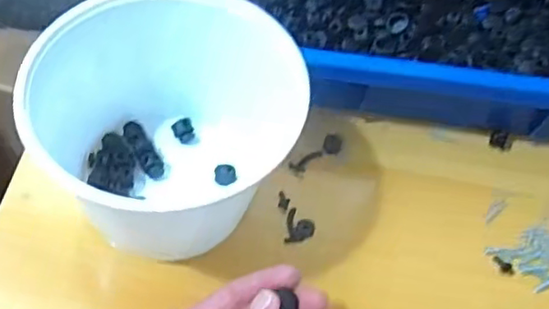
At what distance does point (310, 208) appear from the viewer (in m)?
0.46

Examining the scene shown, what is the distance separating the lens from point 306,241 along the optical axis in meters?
0.44

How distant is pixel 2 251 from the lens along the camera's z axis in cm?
41.3

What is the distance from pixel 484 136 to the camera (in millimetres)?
514

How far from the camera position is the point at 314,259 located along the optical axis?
1.429 feet

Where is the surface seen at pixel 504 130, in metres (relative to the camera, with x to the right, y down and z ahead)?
(0.164, -0.015, 0.508)

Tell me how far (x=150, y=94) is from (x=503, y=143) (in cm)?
26.6

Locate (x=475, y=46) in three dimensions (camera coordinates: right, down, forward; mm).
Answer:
(152, -83, 546)

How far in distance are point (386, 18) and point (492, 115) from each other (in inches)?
4.46

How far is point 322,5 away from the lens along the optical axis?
53.0 centimetres

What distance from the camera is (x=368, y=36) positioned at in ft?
1.71

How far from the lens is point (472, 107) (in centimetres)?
50.2

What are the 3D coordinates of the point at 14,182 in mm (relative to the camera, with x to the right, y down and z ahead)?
(-193, 20, 434)

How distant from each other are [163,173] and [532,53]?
30.2 cm

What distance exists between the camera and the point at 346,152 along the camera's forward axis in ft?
1.61

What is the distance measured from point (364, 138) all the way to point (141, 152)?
6.62 inches
